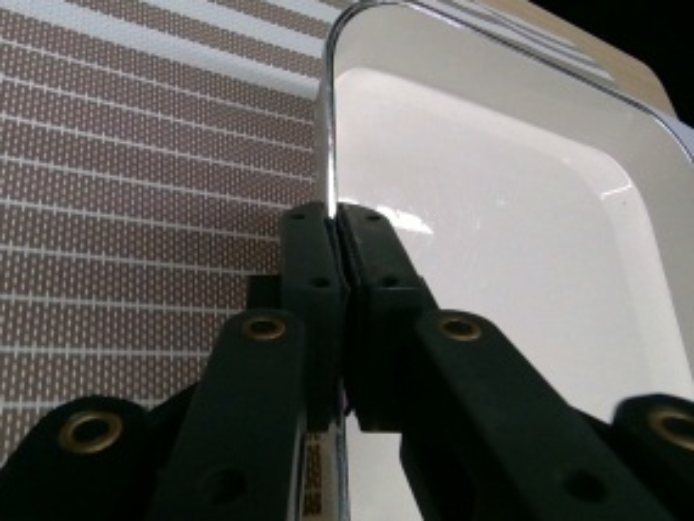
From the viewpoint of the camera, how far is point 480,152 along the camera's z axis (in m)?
0.181

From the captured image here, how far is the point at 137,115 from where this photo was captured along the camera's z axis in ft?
0.518

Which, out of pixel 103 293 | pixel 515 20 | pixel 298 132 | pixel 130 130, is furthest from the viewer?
pixel 515 20

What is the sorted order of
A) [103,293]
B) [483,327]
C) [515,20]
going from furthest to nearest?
[515,20]
[103,293]
[483,327]

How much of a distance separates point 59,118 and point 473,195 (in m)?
0.128

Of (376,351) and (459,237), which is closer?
(376,351)

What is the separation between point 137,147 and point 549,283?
13.6 centimetres

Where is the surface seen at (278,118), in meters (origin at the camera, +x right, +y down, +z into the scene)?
(-0.025, -0.052, 0.189)

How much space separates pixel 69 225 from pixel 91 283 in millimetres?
17

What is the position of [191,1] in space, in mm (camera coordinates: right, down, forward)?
(-58, -96, 189)

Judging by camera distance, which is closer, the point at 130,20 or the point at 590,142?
the point at 130,20

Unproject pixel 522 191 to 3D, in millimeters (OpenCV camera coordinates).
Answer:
(59, -24, 185)

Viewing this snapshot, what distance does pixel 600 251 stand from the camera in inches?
7.61

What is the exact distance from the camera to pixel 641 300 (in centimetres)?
19.3

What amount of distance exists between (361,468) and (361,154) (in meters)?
0.086

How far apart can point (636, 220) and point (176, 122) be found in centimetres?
16.7

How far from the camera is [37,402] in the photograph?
0.376 ft

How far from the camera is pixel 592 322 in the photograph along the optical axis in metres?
0.180

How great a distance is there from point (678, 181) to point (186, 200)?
6.64 inches

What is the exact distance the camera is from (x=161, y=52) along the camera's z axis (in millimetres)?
173

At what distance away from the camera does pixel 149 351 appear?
134 millimetres

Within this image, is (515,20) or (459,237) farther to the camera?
(515,20)

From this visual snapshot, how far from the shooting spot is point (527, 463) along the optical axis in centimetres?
5.2
